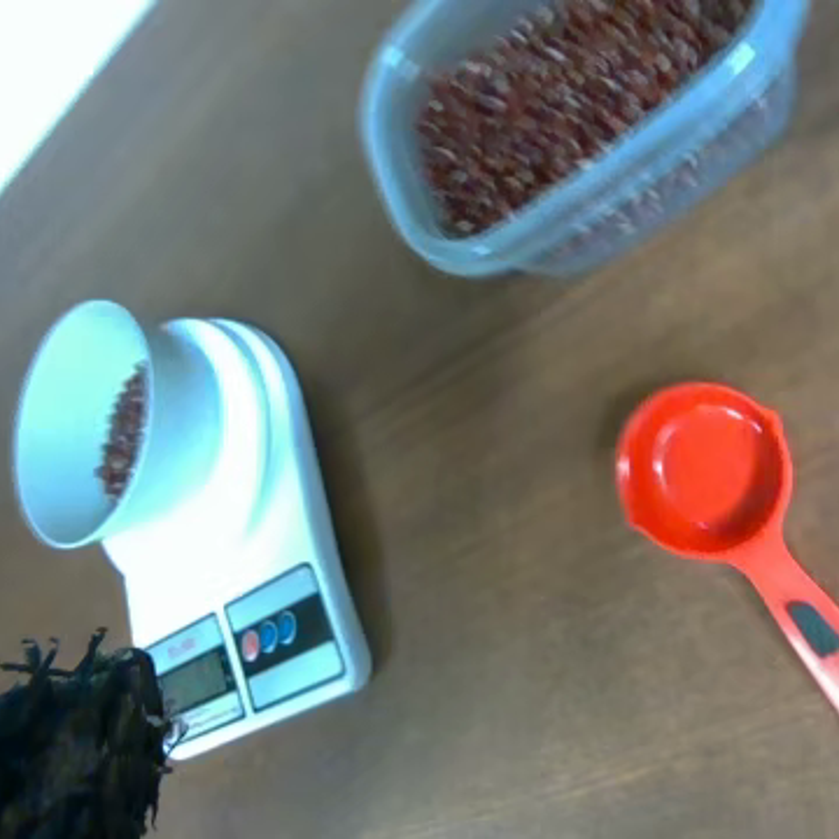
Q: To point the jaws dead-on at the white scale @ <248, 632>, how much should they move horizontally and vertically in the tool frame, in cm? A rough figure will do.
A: 14 centimetres to the left / 18 centimetres down
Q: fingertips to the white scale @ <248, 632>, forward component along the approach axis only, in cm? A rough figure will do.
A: 22 centimetres
